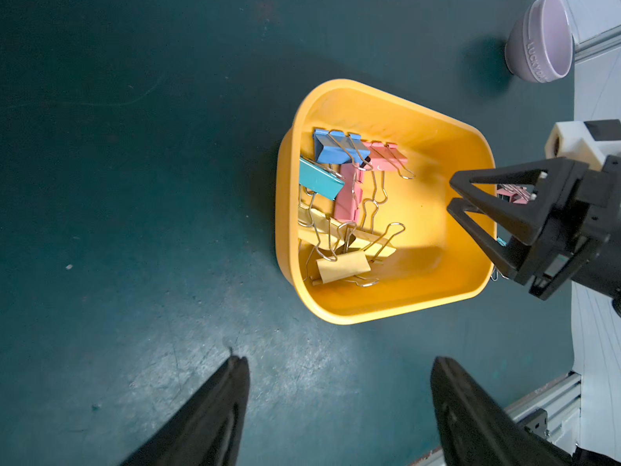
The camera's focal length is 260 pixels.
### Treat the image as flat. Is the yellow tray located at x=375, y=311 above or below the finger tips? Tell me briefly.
The yellow tray located at x=375, y=311 appears above the finger tips in the image.

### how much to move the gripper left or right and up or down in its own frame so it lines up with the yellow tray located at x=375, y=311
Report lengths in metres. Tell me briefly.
Move the gripper 0.025m to the right and 0.052m down.

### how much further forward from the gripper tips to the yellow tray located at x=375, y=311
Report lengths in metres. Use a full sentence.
In the gripper's forward direction, the gap from the tips to the yellow tray measures 0.082m.

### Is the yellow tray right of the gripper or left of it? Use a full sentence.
Relative to my fingers, the yellow tray is on my right.

